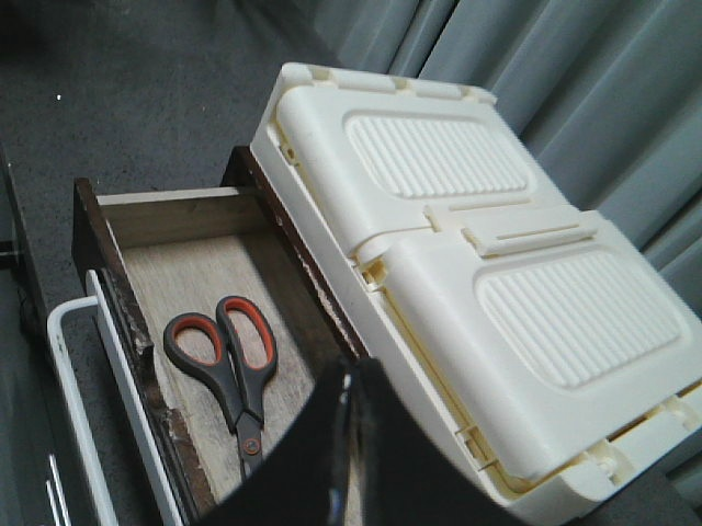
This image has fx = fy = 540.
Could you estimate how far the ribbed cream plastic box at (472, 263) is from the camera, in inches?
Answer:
12.8 inches, roughly.
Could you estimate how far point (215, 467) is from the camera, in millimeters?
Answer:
That's 335 millimeters.
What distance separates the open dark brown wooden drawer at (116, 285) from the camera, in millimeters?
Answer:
The camera is 314 millimeters from the open dark brown wooden drawer at (116, 285).
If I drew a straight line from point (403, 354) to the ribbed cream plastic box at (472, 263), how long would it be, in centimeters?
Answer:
Around 7.0 centimeters, point to point.
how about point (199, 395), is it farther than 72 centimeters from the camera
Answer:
nope
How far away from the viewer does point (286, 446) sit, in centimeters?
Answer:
That's 7.8 centimeters.
